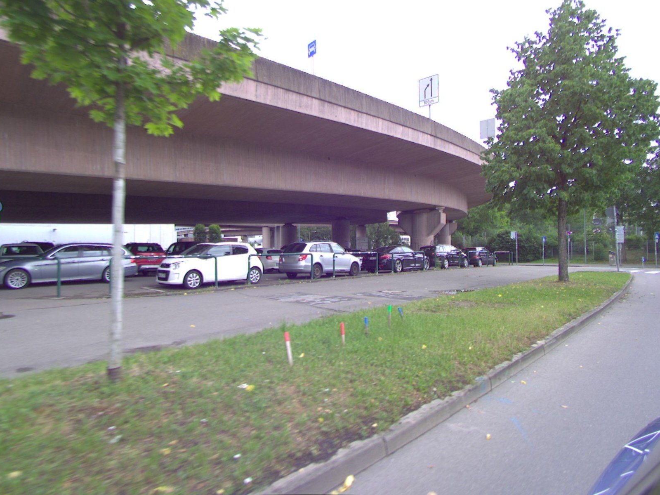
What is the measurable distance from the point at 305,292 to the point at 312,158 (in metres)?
11.0

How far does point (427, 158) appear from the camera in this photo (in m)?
26.3

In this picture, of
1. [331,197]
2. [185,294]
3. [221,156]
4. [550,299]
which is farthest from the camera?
[331,197]

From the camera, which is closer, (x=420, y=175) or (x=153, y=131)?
(x=153, y=131)

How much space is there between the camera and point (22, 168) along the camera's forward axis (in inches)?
483

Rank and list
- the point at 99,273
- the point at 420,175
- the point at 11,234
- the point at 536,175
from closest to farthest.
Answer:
the point at 536,175 < the point at 99,273 < the point at 420,175 < the point at 11,234

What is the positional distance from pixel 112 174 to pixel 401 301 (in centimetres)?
1118

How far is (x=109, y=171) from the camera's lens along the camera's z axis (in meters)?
14.1

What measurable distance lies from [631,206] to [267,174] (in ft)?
141

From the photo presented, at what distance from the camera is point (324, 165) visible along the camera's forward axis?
22.0 metres

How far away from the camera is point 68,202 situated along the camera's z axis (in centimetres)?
2314

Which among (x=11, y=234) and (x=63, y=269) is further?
(x=11, y=234)

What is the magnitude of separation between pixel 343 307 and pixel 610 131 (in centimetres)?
1165

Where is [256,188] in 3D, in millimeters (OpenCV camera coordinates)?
(-3470, -2693, 19149)

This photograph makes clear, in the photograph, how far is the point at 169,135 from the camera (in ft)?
13.9

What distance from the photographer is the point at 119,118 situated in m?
3.44

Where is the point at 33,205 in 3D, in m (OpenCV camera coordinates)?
(-16.57, -2.26, 22.04)

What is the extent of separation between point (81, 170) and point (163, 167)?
2.90 meters

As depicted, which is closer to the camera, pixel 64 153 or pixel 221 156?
pixel 64 153

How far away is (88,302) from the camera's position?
375 inches

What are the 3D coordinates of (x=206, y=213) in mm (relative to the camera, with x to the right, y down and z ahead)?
(-9751, -2572, 31841)

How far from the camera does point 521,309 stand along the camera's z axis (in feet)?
25.1

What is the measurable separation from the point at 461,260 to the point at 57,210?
2478 centimetres
